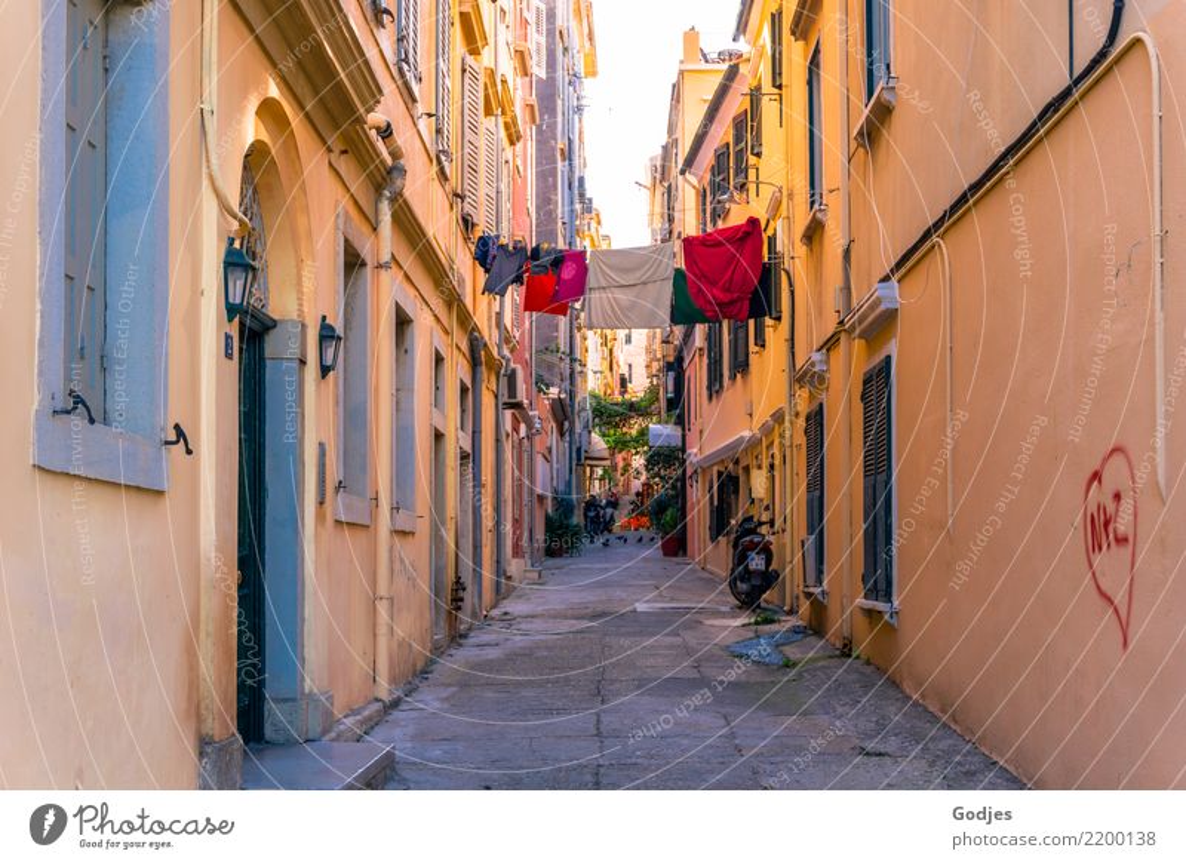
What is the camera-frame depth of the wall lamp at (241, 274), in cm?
594.1
